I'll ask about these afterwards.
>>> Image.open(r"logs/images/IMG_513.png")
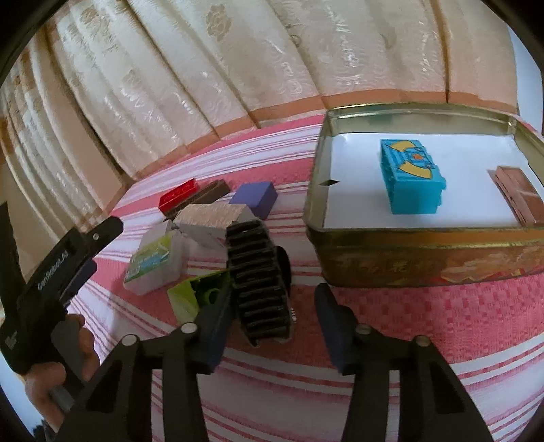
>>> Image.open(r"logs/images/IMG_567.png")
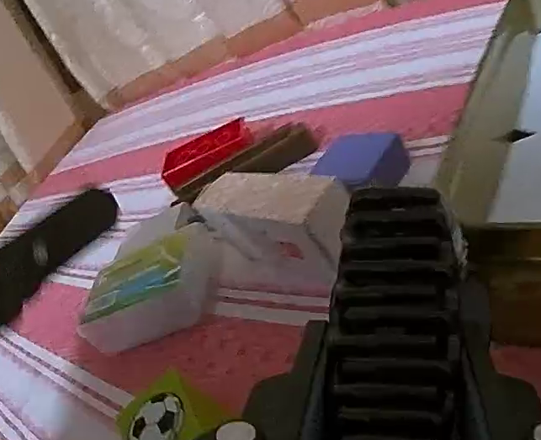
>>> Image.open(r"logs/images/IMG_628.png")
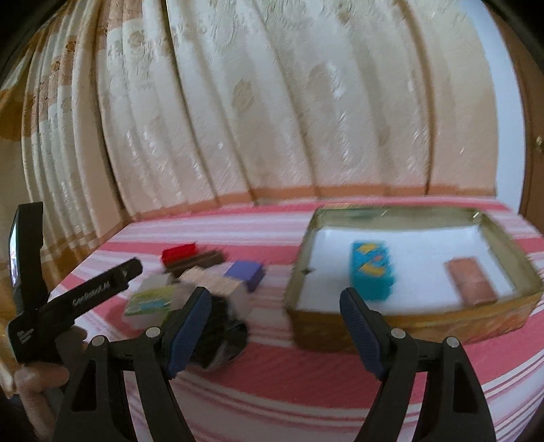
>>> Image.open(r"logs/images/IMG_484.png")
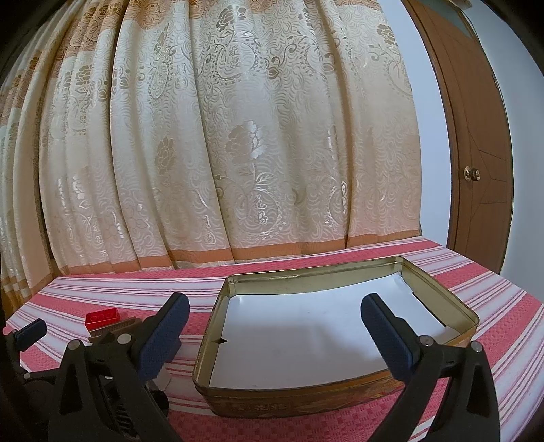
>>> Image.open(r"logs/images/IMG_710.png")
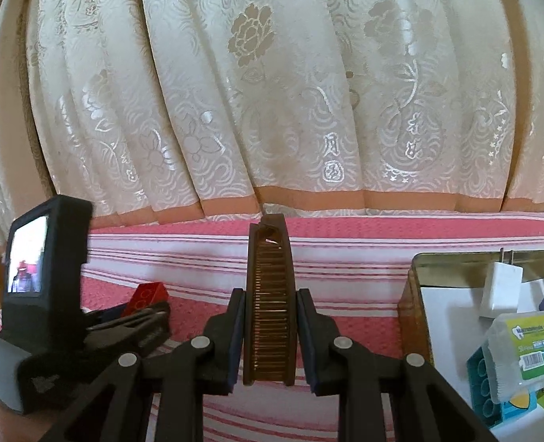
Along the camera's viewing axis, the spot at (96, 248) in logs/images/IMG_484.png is 0.413 m out.
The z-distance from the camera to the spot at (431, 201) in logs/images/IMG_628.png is 0.371 m.
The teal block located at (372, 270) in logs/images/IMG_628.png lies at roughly 0.180 m from the camera.
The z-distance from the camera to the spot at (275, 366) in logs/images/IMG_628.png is 0.154 m.
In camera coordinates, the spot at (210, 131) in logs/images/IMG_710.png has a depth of 0.294 m.
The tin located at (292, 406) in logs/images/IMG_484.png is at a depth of 0.125 m.
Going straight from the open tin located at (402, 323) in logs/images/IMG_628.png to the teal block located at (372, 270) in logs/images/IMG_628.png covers 0.069 m.
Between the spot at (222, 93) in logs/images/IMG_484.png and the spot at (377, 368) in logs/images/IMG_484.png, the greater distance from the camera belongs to the spot at (222, 93) in logs/images/IMG_484.png.
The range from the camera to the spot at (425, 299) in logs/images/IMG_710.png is 0.171 m.
